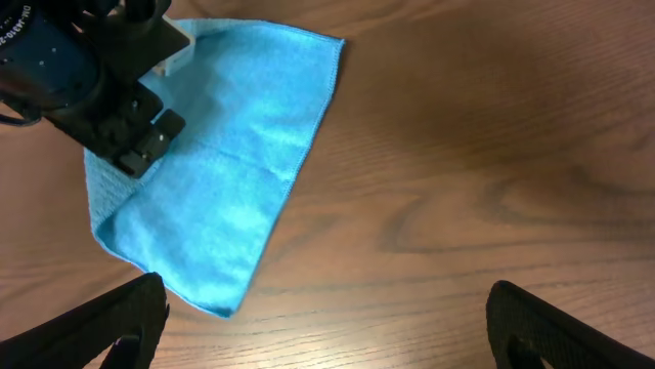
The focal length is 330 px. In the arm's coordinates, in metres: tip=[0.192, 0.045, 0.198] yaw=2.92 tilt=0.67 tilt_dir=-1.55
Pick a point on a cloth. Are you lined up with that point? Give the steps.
Cloth: at (182, 220)
Going straight down, the gripper lands at: (369, 273)
Gap right in the picture: about -0.186 m
Gap up in the picture: about 0.049 m
Picture right, in the arm's axes = (cos(yaw), sin(yaw)) = (cos(2.92), sin(2.92)) = (-0.976, 0.220)
Picture up, in the arm's axes = (-sin(yaw), cos(yaw)) = (-0.220, -0.976)
Move = gap right * picture right + gap up * picture up = -0.186 * (-0.976, 0.220) + 0.049 * (-0.220, -0.976) = (0.171, -0.089) m
Target = tip + move = (0.192, 0.045) + (0.171, -0.089) = (0.363, -0.044) m
Length of the move = sqrt(0.171^2 + (-0.089)^2) = 0.193 m
Lined up (within 0.02 m)? 0.193 >= 0.02, so no
